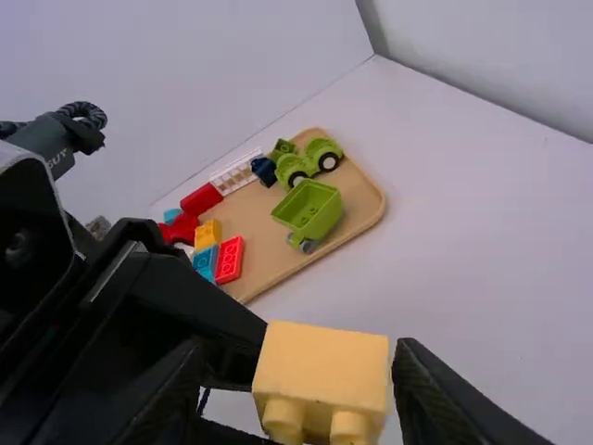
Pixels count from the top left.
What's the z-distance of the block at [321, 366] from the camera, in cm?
8.9 cm or so.
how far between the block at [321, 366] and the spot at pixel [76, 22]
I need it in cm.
Roughly 66.2 cm in a straight line.
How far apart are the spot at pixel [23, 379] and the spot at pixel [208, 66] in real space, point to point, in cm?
The distance is about 62.4 cm.
